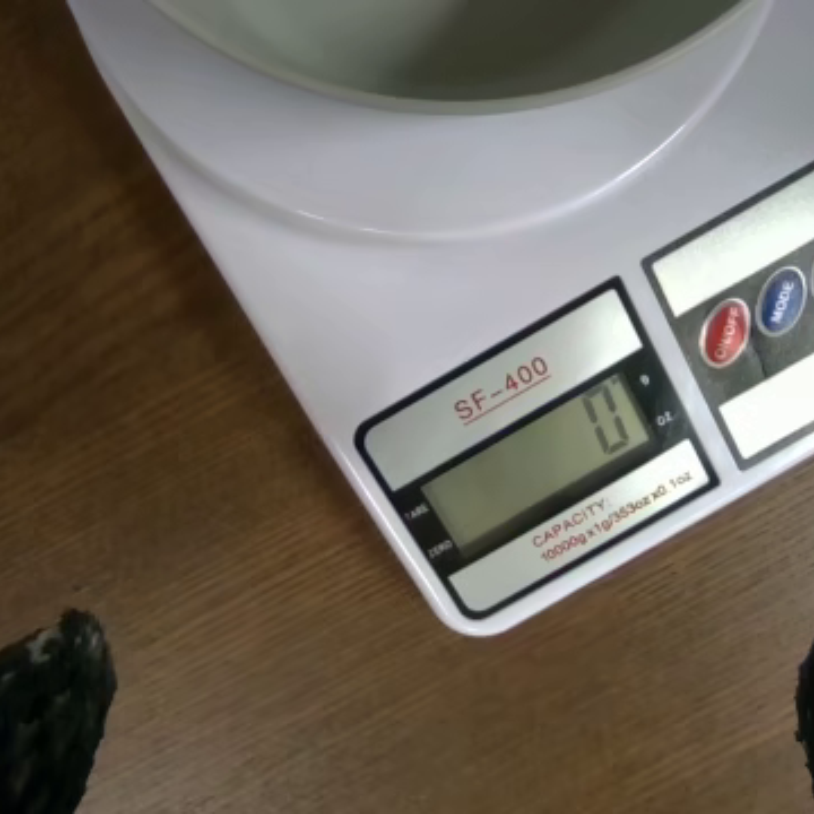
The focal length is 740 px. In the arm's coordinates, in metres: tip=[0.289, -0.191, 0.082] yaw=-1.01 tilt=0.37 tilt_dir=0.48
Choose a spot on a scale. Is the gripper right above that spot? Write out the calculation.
Scale: at (595, 295)
Spot straight below the gripper: (454, 529)
Offset right in the image ≈ 0.030 m
Offset up in the image ≈ 0.053 m
Image right, in the arm's axes = (cos(yaw), sin(yaw)) = (cos(-1.01), sin(-1.01)) = (0.532, -0.847)
Image up, in the arm's axes = (-sin(yaw), cos(yaw)) = (0.847, 0.532)
Move = offset right × image right + offset up × image up = 0.030 × (0.532, -0.847) + 0.053 × (0.847, 0.532) = (0.061, 0.003) m
Goal = tip + move = (0.289, -0.191) + (0.061, 0.003) = (0.350, -0.188) m
Distance to move = √(0.061² + 0.003²) = 0.061 m
Lined up (within 0.02 m)? 0.061 ≥ 0.02, so no
